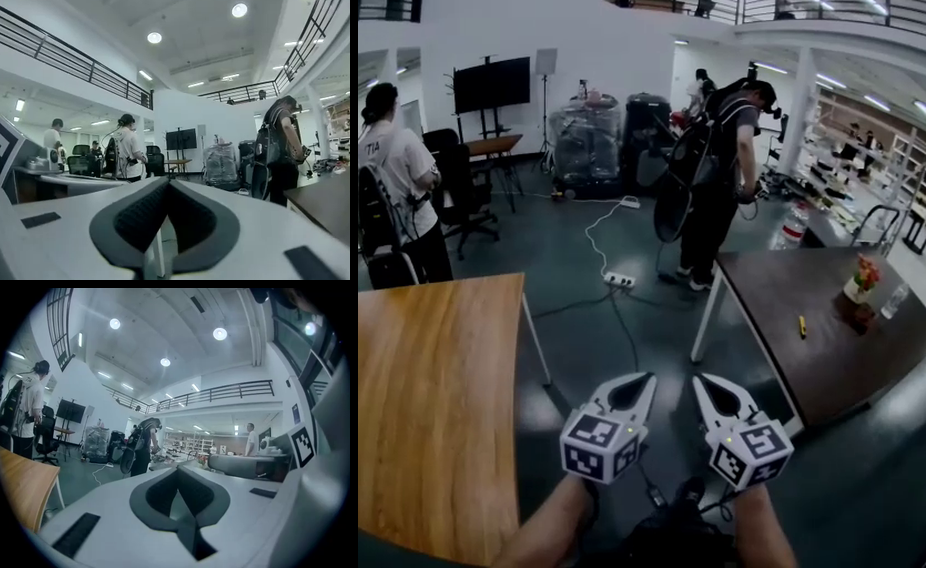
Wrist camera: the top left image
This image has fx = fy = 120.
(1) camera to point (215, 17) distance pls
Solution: about 3.45 m
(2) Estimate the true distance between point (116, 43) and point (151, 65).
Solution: about 2.15 m
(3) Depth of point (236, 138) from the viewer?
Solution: about 4.05 m
